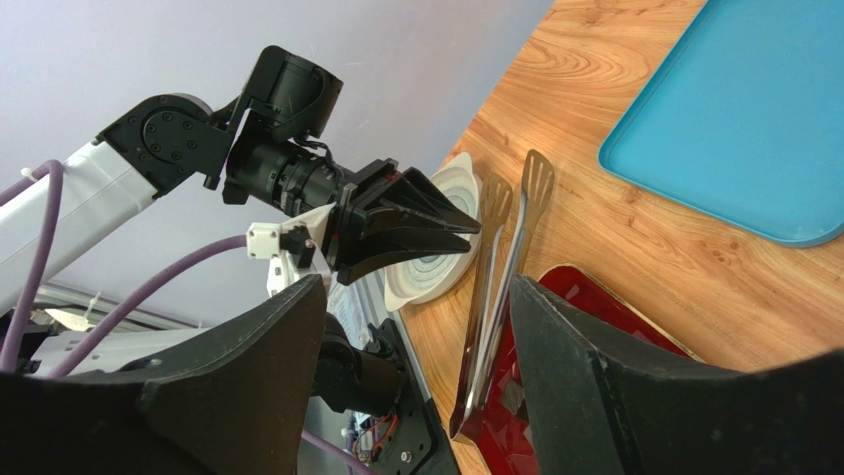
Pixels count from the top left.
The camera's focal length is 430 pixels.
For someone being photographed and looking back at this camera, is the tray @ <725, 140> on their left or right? Left.
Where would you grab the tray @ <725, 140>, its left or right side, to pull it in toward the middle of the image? Left.
